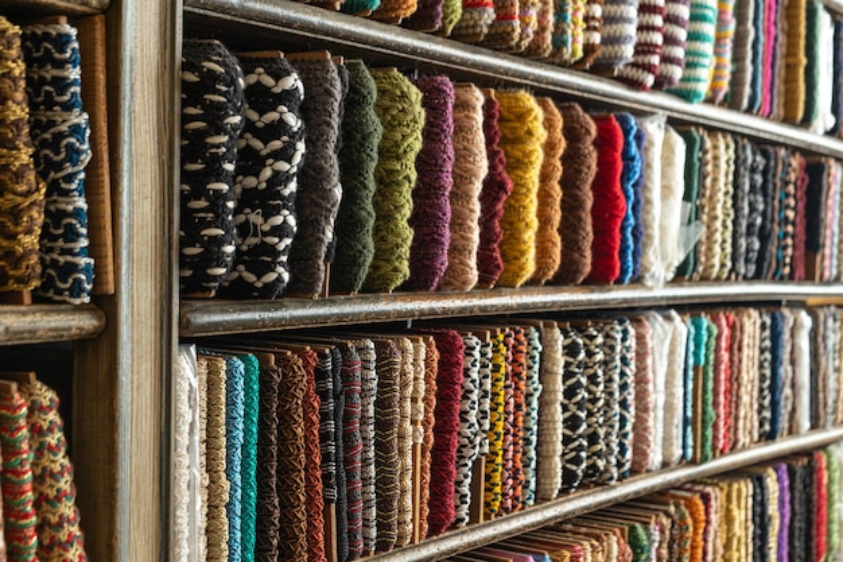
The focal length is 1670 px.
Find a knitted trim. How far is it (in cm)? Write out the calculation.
Location: (209, 162)
Endpoints: (204, 289), (212, 43)
Apparent size = √((212 − 204)² + (289 − 43)²) = 246 px
True size ≈ 22.0 cm
Depth = focal length × true size / apparent size = 1670 × 22.0 / 246 = 149.3 cm
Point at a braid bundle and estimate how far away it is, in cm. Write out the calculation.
Location: (61, 159)
Endpoints: (50, 24), (72, 302)
Apparent size = √((72 − 50)² + (302 − 24)²) = 279 px
True size ≈ 23.0 cm
Depth = focal length × true size / apparent size = 1670 × 23.0 / 279 = 137.7 cm
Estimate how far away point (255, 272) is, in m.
1.567
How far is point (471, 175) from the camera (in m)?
1.831
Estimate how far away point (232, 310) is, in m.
1.544
